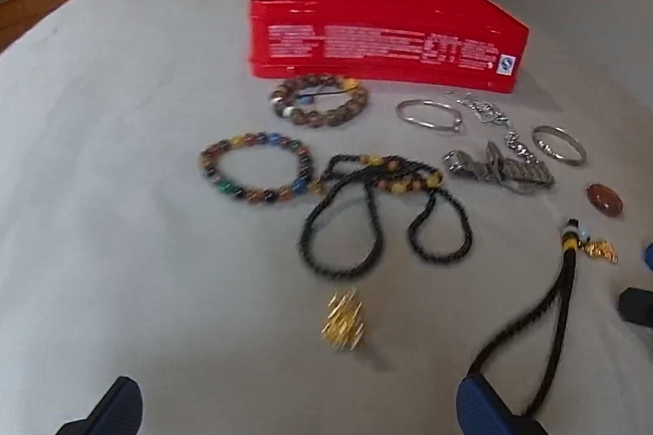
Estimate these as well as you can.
Input: If a spotlight sweeping sideways lit the gold charm at (601, 251) first and then the small gold pendant at (344, 323), which way was it moving, right or left?
(a) right (b) left
Output: (b)
Input: To bring the small gold pendant at (344, 323) horizontally closer to the gold charm at (601, 251), is moving it leftward in the image the wrong way?
(a) yes (b) no
Output: (a)
